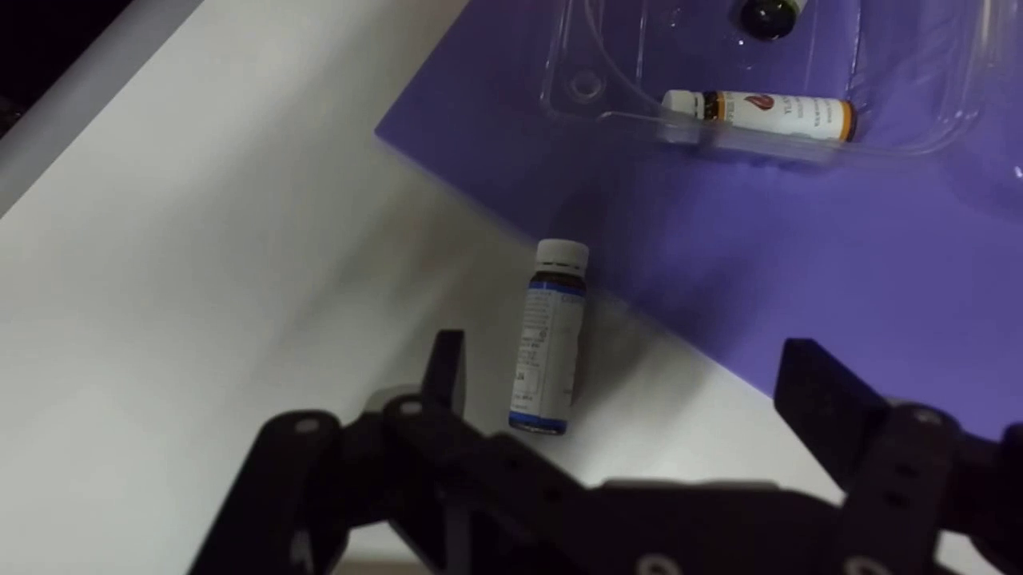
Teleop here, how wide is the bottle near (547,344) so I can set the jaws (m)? Roughly 0.023 m.
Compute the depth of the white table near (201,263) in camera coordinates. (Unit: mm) Looks like 253 mm.
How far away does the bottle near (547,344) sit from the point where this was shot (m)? 0.233 m.
